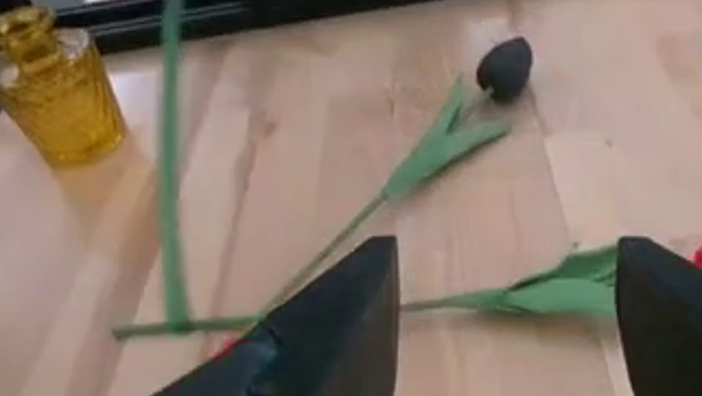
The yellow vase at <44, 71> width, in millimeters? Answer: about 67 mm
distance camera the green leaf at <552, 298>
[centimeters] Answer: about 33 cm
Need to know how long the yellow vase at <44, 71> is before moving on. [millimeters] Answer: about 111 mm
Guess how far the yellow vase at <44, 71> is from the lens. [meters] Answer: about 0.46 m
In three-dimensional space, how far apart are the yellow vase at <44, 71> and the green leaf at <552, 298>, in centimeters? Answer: about 36 cm
